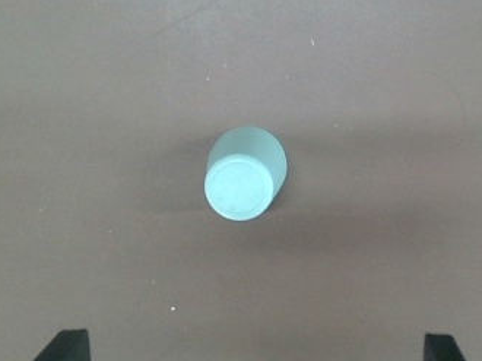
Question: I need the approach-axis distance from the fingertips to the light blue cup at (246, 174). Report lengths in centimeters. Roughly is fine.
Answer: approximately 30cm

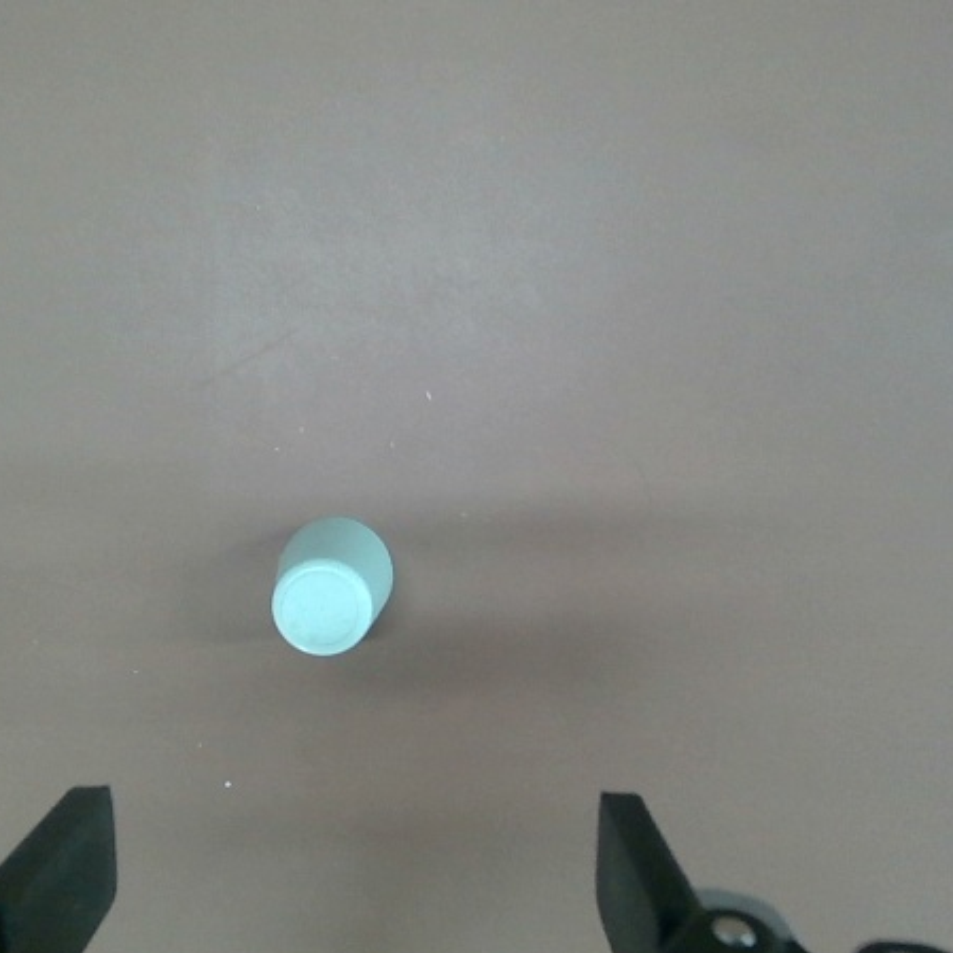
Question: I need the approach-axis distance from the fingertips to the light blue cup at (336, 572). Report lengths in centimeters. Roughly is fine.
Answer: approximately 29cm

